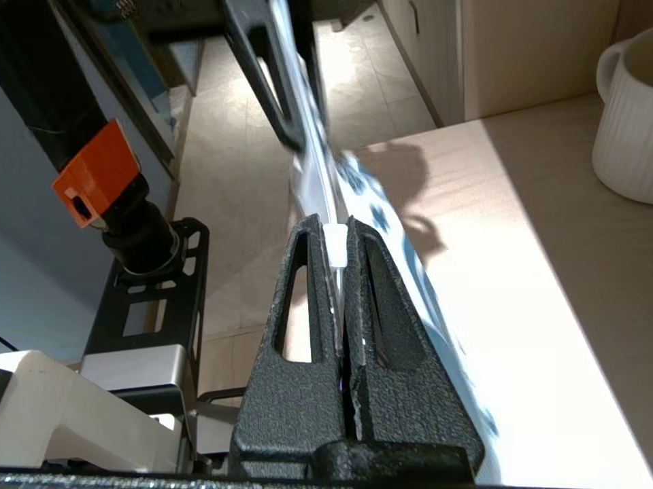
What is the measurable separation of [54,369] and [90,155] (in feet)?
0.854

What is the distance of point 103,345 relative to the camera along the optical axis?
56.6 centimetres

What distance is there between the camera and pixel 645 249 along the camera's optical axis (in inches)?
12.69

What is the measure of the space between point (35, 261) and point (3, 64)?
0.744m

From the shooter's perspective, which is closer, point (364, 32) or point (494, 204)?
point (494, 204)

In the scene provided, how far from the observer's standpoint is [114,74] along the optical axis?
1590 mm

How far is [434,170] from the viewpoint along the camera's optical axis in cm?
42.4

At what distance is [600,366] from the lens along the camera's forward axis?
278 millimetres

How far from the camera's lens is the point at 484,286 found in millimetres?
332

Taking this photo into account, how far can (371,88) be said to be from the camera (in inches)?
79.88

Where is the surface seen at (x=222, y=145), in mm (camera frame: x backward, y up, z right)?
(-2115, 486, -511)

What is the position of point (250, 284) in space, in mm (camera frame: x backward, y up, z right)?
(-1513, -138, -265)

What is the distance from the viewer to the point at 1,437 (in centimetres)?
26.0

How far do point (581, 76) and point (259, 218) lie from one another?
4.527 ft

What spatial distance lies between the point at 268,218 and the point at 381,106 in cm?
70.2

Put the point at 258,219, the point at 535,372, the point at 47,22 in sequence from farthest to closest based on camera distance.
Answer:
the point at 258,219, the point at 47,22, the point at 535,372

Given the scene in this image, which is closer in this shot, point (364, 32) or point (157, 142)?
point (157, 142)
